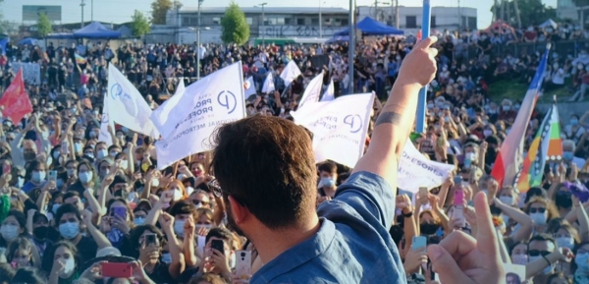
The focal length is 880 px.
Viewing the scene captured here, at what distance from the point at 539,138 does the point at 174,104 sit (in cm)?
416

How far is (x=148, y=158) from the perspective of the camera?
39.2 ft

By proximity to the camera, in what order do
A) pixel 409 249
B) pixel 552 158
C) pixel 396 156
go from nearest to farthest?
pixel 396 156, pixel 409 249, pixel 552 158

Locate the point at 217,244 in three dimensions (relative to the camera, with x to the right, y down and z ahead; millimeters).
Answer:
(-497, 658, 5668)

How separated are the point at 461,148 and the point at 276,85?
13.0 metres

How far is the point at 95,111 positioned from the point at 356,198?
20545 mm

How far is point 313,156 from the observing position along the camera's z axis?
183 cm

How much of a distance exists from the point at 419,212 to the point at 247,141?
581cm

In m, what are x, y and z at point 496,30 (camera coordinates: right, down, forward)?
(5.91, -3.25, 25.77)

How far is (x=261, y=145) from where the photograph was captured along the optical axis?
68.3 inches

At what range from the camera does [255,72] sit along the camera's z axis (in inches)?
1096

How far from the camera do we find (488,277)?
178 centimetres

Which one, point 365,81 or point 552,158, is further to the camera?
point 365,81

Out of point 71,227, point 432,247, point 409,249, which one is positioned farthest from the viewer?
point 71,227

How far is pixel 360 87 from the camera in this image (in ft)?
83.4

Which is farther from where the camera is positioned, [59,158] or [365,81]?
[365,81]

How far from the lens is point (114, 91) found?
12.6 meters

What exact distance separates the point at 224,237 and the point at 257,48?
27.7 m

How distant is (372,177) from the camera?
6.94ft

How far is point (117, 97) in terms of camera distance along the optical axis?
12.5 meters

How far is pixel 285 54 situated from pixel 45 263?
2436cm

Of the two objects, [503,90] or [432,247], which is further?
[503,90]

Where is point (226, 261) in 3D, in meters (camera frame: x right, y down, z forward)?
(-0.43, 0.75, 5.54)
